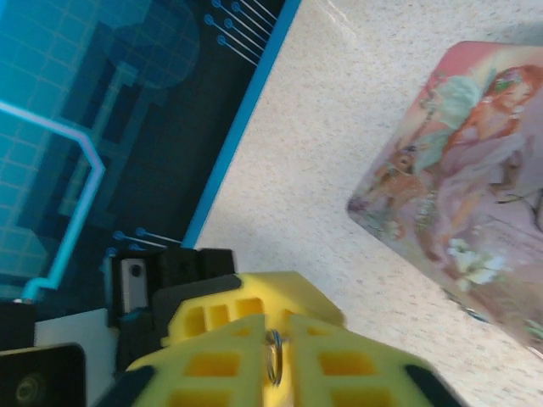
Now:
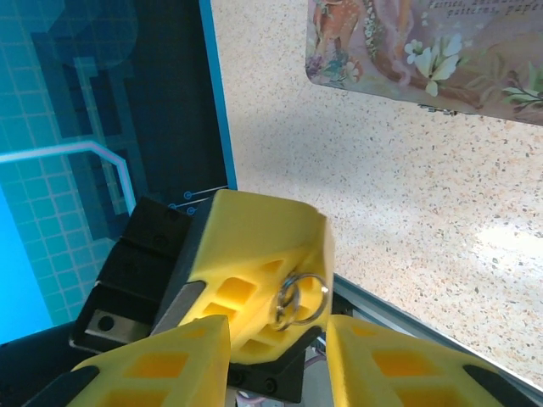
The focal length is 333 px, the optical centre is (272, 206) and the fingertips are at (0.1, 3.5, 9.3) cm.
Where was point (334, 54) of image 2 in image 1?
[382, 208]
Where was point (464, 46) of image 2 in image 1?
[504, 268]
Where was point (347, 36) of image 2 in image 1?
[402, 201]
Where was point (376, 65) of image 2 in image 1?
[418, 238]
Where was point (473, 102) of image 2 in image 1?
[496, 314]
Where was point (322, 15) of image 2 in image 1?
[386, 174]
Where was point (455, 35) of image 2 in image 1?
[498, 256]
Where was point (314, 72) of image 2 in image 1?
[355, 209]
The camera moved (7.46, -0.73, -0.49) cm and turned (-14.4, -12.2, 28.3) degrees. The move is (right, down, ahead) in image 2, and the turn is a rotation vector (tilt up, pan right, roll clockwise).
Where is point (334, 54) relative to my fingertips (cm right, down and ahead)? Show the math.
In image 1: (382, 208)
Lens distortion: small
With the camera's turn undone = (382, 208) rotated by (14.4, 12.2, -28.3) degrees = (437, 41)
Shift in x = 437 - 334 = 103 px
Pixels from centre = 437 - 272 = 165 px
Depth = (focal length * move right - pixels from centre * move ahead) / shift = (333 * 7.46 - 165 * (-0.49)) / 103 = (2484.18 - (-80.85)) / 103 = 2565.03 / 103 = 24.9 cm
Right of the camera = (x - centre x) * depth / focal length = (334 - 272) * 24.9 / 333 = 4.6 cm
Down from the camera = (y - centre y) * depth / focal length = (54 - 206) * 24.9 / 333 = -11.4 cm
Offset = (right, down, depth) - fingertips = (4.6, -11.4, 24.9) - (0.1, 3.5, 9.3) = (4.5, -14.9, 15.6) cm
Between the fingers? no
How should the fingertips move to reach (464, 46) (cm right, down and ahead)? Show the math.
In image 1: (504, 268)
Lens distortion: small
With the camera's turn undone = (504, 268) rotated by (14.4, 12.2, -28.3) degrees = (618, 25)
Shift in x = 618 - 464 = 154 px
Pixels from centre = 618 - 272 = 346 px
Depth = (focal length * move right - pixels from centre * move ahead) / shift = (333 * 7.46 - 346 * (-0.49)) / 154 = (2484.18 - (-169.54)) / 154 = 2653.72 / 154 = 17.2 cm
Right of the camera ~ 10.0 cm
Down from the camera ~ -8.4 cm
Offset = (right, down, depth) - fingertips = (10.0, -8.4, 17.2) - (0.1, 3.5, 9.3) = (9.9, -11.9, 7.9) cm
Between the fingers? no
